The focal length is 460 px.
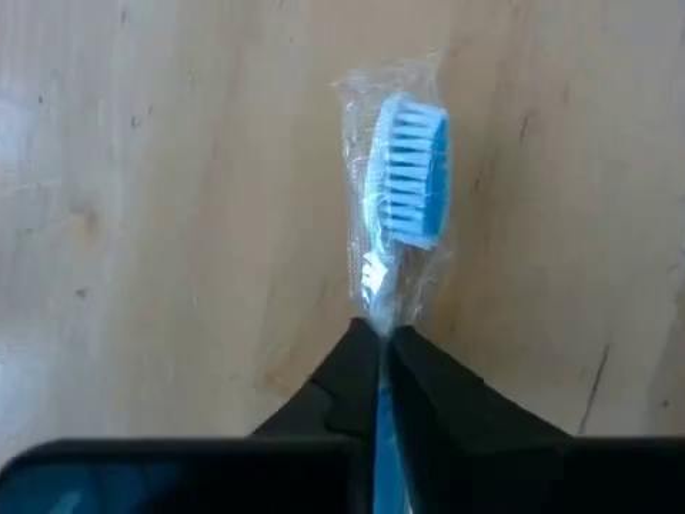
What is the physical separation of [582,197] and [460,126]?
0.091ft

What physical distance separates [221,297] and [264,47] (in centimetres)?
5.6

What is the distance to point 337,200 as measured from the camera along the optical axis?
0.100 meters

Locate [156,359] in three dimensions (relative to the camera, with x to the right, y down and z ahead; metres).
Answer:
(-0.047, 0.026, 0.115)

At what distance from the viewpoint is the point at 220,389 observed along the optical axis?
112mm

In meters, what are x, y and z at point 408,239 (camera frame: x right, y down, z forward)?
(0.013, -0.004, 0.093)

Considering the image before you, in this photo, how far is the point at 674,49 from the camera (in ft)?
0.273

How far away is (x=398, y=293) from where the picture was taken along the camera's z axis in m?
0.098

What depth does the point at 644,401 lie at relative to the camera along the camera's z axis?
0.093 metres

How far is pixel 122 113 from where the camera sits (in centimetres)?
10.7

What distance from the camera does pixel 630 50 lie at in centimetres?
8.5

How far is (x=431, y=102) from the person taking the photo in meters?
0.092

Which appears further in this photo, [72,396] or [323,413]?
[72,396]

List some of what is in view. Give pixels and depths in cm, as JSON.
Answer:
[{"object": "wrapped blue-bristled toothbrush", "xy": [406, 170], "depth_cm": 9.0}]

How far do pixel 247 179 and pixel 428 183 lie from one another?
4.0 cm

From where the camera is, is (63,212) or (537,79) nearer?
(537,79)

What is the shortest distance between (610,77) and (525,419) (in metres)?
0.065

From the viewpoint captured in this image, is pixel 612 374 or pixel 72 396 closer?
pixel 612 374
